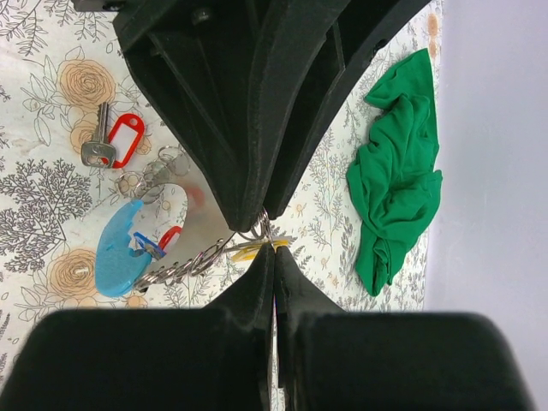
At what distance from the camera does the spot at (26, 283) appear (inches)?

9.4 inches

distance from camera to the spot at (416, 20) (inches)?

21.9 inches

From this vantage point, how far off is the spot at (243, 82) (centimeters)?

9.7 centimeters

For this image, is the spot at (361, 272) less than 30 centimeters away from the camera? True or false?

False

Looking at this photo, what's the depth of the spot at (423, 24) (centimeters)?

57.0 centimeters

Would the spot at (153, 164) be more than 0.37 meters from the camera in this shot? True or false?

False

